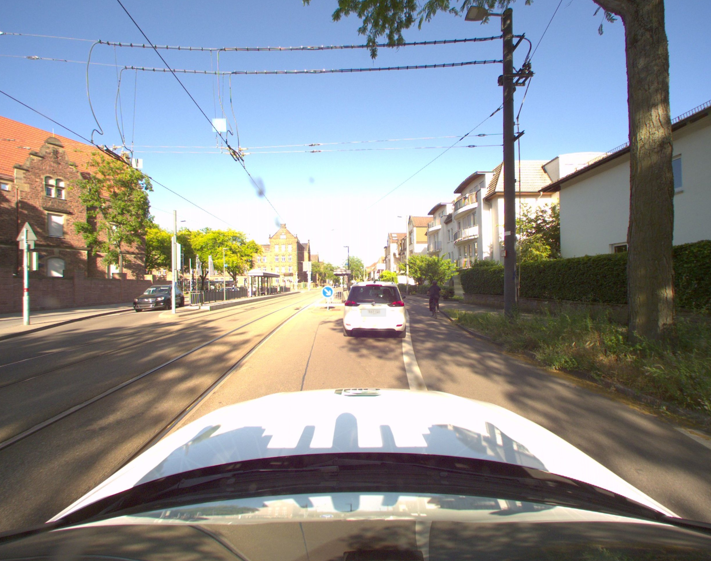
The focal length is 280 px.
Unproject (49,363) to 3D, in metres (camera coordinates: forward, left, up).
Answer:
(5.86, 6.42, -1.72)

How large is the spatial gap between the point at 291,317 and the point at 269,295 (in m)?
24.0

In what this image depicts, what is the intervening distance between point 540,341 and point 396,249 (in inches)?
2308

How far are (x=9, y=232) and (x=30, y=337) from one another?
31.2 m

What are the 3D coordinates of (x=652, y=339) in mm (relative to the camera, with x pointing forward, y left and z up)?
(3706, -3910, -764)

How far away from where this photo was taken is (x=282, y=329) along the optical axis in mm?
9704

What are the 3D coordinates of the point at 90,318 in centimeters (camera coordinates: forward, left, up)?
(1466, 1388, -197)

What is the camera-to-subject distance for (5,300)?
15171 millimetres

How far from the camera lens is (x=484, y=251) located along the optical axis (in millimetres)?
24647

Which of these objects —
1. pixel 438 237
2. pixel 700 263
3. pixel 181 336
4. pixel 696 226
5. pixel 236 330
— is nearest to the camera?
pixel 700 263

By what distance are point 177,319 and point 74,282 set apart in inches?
516

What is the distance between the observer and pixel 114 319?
13734 mm

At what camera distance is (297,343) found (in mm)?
7285

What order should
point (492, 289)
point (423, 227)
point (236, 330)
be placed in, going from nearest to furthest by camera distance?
point (236, 330) → point (492, 289) → point (423, 227)

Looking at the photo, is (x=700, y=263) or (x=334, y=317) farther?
(x=334, y=317)

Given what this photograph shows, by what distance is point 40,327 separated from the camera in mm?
10747

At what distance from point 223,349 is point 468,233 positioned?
24718 mm

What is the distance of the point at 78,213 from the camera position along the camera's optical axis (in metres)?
31.9

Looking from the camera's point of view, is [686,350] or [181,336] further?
[181,336]

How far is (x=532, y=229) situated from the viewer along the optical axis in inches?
720

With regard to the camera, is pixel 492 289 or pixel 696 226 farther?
pixel 492 289

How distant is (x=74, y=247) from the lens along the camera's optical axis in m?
31.6

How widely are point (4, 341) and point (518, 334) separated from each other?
1467 cm
